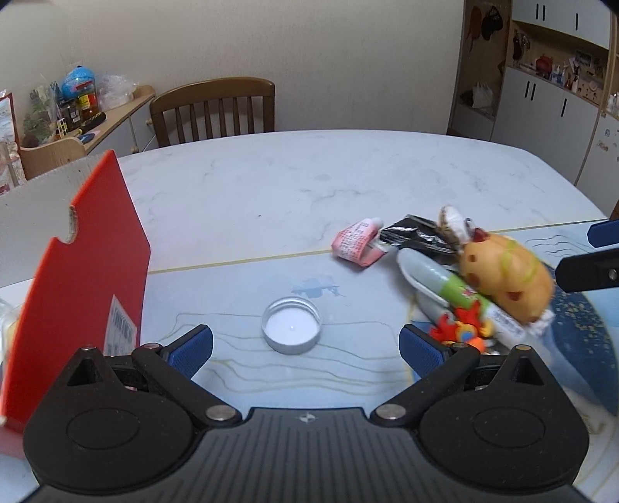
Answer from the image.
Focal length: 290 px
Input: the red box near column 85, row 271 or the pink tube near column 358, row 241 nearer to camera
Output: The red box.
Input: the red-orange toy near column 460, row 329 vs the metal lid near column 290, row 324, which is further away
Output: The metal lid.
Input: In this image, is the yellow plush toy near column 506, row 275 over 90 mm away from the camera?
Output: Yes.
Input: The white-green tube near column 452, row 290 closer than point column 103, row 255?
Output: No.
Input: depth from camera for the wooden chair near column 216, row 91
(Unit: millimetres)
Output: 856 mm.
